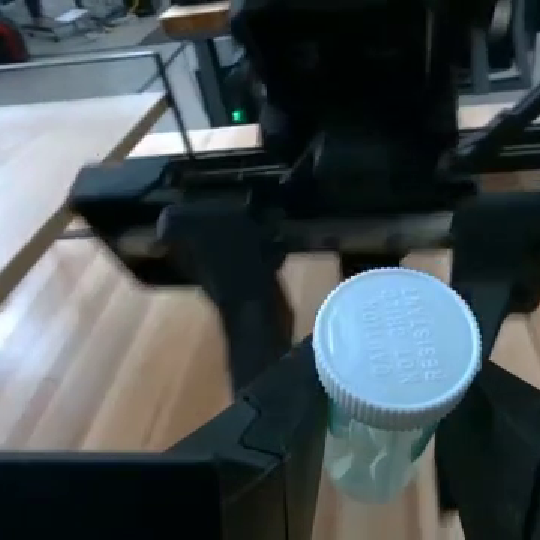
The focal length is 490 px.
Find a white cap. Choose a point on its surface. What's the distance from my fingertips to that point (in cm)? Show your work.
Where the fingertips would meet: pixel (387, 358), depth ~ 11.0 cm
White cap: pixel (396, 344), depth ~ 7.7 cm
Ahead = object depth - fingertip depth = 7.7 - 11.0 = -3.3 cm
Right of the fingertips ~ -0.1 cm
Down from the fingertips ~ -0.8 cm
Distance = sqrt(ahead**2 + right**2 + down**2) = sqrt((-3.3)**2 + (-0.1)**2 + (-0.8)**2) = 3.4 cm
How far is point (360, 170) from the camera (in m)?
0.14
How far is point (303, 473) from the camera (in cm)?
6.8
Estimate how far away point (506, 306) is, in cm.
13.6
